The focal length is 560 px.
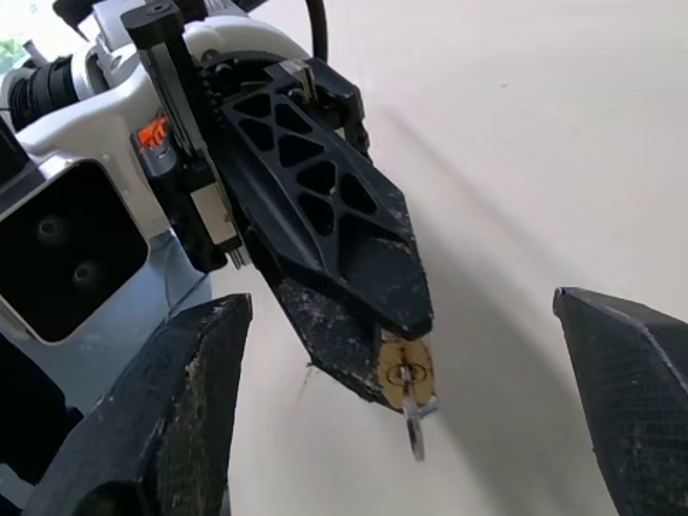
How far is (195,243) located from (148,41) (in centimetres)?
5.4

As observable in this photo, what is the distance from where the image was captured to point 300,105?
12.8 cm

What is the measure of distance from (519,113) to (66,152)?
23.6 cm

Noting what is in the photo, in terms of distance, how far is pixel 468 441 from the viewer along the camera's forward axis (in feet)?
0.643

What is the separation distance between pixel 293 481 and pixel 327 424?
0.085 feet

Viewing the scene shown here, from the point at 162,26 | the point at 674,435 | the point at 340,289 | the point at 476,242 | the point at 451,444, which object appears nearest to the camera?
the point at 674,435

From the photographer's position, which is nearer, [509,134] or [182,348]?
[182,348]

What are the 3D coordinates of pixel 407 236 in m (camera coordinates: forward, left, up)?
(0.098, -0.011, 0.004)

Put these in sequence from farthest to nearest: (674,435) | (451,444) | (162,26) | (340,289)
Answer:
1. (451,444)
2. (162,26)
3. (340,289)
4. (674,435)

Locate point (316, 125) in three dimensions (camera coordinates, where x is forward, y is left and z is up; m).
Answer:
(0.120, 0.006, 0.028)

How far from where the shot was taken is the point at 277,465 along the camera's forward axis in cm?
23.0

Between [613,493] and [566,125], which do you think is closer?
[613,493]

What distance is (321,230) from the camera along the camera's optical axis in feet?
0.329

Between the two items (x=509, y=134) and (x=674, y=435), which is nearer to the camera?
(x=674, y=435)

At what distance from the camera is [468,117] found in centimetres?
31.9

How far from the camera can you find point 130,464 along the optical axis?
5.8 centimetres

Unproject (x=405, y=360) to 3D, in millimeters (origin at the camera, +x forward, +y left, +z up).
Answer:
(98, -11, -18)

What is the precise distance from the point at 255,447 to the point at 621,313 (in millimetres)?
194

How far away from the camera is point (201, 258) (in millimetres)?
157

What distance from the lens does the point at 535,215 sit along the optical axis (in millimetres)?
248

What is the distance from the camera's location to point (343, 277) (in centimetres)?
9.4

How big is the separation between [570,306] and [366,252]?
0.123 feet

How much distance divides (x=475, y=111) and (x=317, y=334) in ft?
0.792
